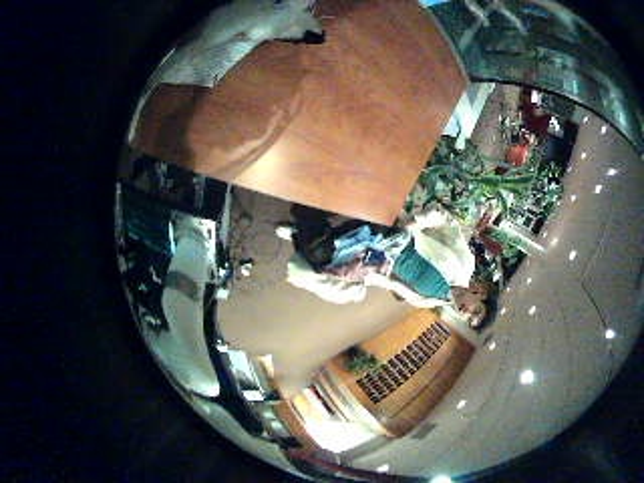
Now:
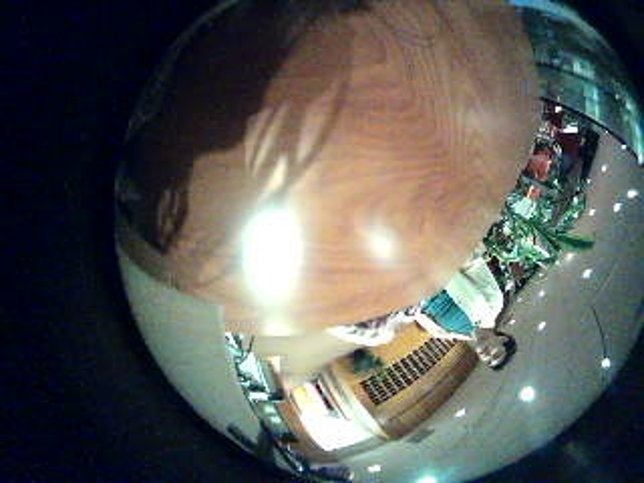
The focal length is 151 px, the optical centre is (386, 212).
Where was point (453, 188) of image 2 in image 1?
[358, 105]
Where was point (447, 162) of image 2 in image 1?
[349, 91]
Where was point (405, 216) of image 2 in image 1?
[329, 112]
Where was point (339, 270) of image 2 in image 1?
[297, 133]
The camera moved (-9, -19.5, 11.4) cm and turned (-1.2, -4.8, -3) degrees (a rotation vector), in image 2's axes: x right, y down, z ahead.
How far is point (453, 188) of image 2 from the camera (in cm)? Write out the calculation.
Match in image 1: (358, 105)
Lens distortion: too large to triangulate
Depth ~ 14.3 cm
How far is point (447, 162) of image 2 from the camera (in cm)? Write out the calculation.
Match in image 1: (349, 91)
Lens distortion: too large to triangulate
Depth ~ 11.8 cm
